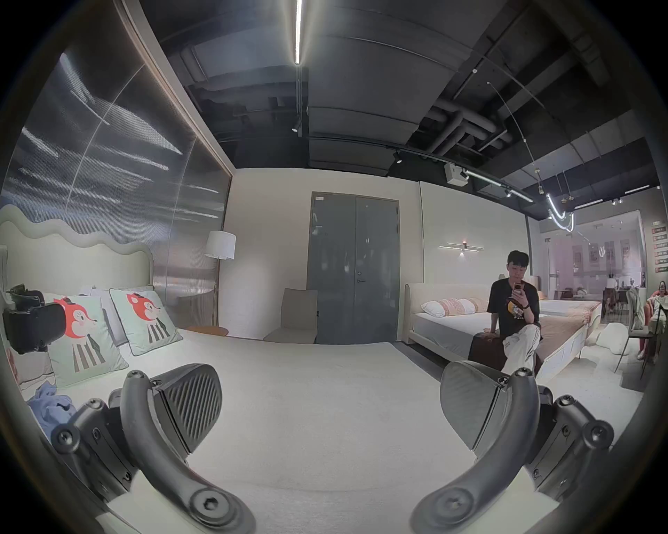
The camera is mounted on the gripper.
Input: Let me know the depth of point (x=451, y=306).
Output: 2.459 metres or so.
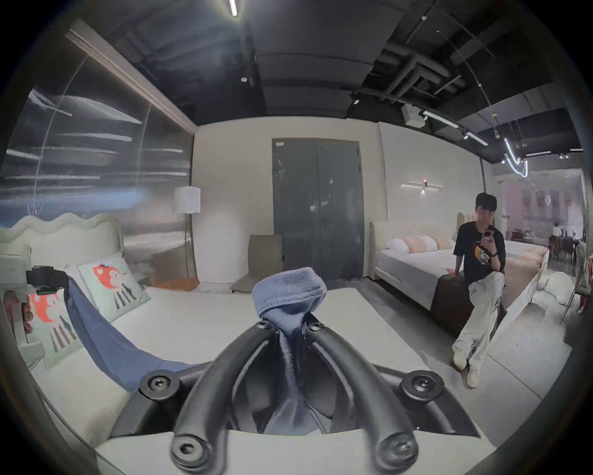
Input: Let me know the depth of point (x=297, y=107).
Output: 2.249 metres or so.
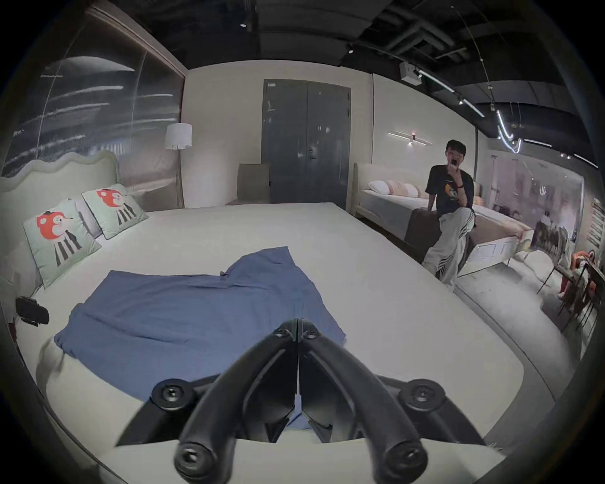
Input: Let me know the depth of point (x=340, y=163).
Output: 2.756 metres or so.
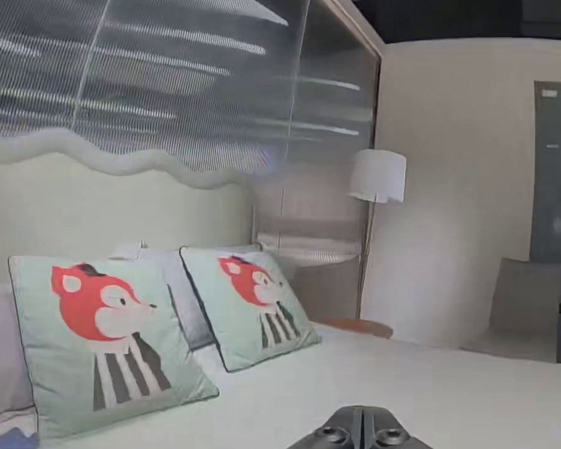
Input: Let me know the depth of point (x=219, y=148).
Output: 1.585 metres or so.
